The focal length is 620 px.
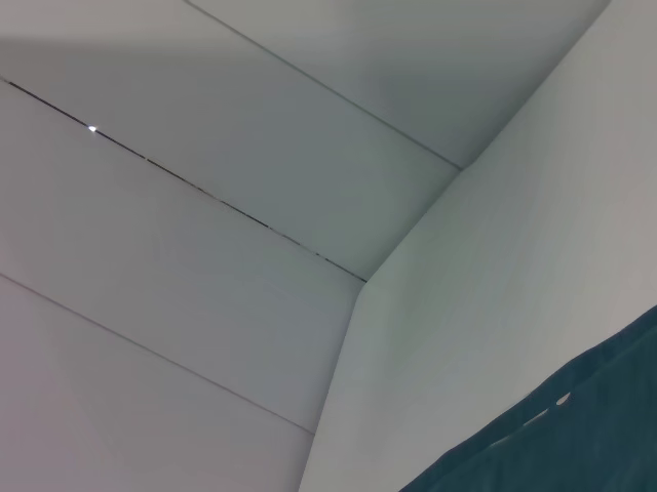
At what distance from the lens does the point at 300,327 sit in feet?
3.968

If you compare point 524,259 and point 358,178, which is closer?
point 524,259

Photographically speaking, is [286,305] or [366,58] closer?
[366,58]

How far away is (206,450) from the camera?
100.0cm

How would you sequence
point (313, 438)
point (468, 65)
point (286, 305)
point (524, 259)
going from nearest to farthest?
point (524, 259) → point (468, 65) → point (313, 438) → point (286, 305)

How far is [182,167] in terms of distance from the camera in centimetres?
124.4

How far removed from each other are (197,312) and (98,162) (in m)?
0.361

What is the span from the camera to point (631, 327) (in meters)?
0.453

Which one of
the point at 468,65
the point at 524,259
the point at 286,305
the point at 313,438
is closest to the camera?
the point at 524,259

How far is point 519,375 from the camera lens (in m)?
0.561

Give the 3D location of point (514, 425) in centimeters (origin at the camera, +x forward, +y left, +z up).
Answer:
(52.8, -15.2, -15.0)

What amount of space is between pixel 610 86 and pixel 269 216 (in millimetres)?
732

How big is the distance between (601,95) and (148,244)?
0.809 m

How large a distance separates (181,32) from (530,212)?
2.196ft

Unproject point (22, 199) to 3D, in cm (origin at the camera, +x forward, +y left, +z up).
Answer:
(111.4, 55.4, 8.7)

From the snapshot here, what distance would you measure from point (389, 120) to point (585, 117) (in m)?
0.397

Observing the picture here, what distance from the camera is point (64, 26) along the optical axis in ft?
3.632

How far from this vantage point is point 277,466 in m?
1.036

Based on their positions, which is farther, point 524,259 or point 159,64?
point 159,64

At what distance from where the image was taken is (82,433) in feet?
3.065

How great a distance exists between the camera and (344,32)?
0.984 metres

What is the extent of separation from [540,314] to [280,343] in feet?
2.188

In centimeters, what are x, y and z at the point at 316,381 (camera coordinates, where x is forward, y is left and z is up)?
(116.0, 3.4, -24.9)
